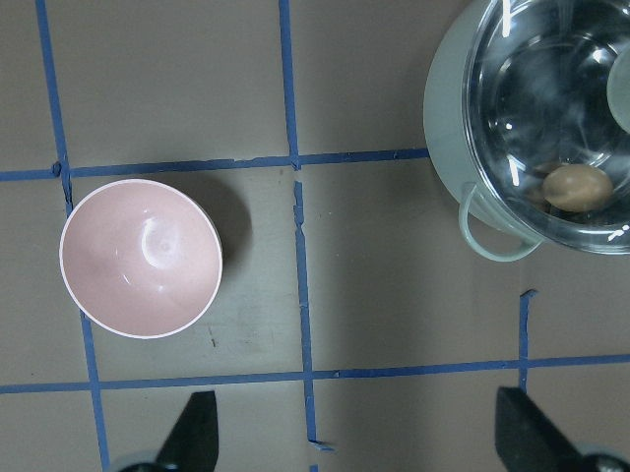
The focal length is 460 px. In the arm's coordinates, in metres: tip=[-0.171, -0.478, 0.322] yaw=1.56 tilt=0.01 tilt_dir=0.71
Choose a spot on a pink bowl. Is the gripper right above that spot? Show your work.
Pink bowl: at (141, 260)
Going straight down, the gripper lands at: (329, 254)
Gap right in the image ≈ -0.196 m
Gap up in the image ≈ 0.001 m
Image right, in the arm's axes = (cos(yaw), sin(yaw)) = (cos(1.56), sin(1.56)) = (0.011, 1.000)
Image up, in the arm's axes = (-sin(yaw), cos(yaw)) = (-1.000, 0.011)
Move = gap right · image right + gap up · image up = -0.196 · (0.011, 1.000) + 0.001 · (-1.000, 0.011) = (-0.003, -0.196) m
New position = tip + move = (-0.171, -0.478) + (-0.003, -0.196) = (-0.174, -0.674) m
Distance to move = √((-0.003)² + (-0.196)²) = 0.196 m
Lined up (within 0.02 m)? 0.196 ≥ 0.02, so no
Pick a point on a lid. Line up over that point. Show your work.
Lid: at (547, 76)
Going straight down, the gripper lands at: (329, 254)
Gap right in the image ≈ 0.200 m
Gap up in the image ≈ 0.168 m
Image right, in the arm's axes = (cos(yaw), sin(yaw)) = (cos(1.56), sin(1.56)) = (0.011, 1.000)
Image up, in the arm's axes = (-sin(yaw), cos(yaw)) = (-1.000, 0.011)
Move = gap right · image right + gap up · image up = 0.200 · (0.011, 1.000) + 0.168 · (-1.000, 0.011) = (-0.166, 0.202) m
New position = tip + move = (-0.171, -0.478) + (-0.166, 0.202) = (-0.337, -0.276) m
Distance to move = √((-0.166)² + 0.202²) = 0.261 m
Lined up already (within 0.02 m)? 0.261 ≥ 0.02, so no
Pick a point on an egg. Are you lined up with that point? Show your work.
Egg: at (576, 187)
Going straight down, the gripper lands at: (329, 254)
Gap right in the image ≈ 0.193 m
Gap up in the image ≈ 0.069 m
Image right, in the arm's axes = (cos(yaw), sin(yaw)) = (cos(1.56), sin(1.56)) = (0.011, 1.000)
Image up, in the arm's axes = (-sin(yaw), cos(yaw)) = (-1.000, 0.011)
Move = gap right · image right + gap up · image up = 0.193 · (0.011, 1.000) + 0.069 · (-1.000, 0.011) = (-0.067, 0.194) m
New position = tip + move = (-0.171, -0.478) + (-0.067, 0.194) = (-0.238, -0.284) m
Distance to move = √((-0.067)² + 0.194²) = 0.205 m
Lined up (within 0.02 m)? 0.205 ≥ 0.02, so no
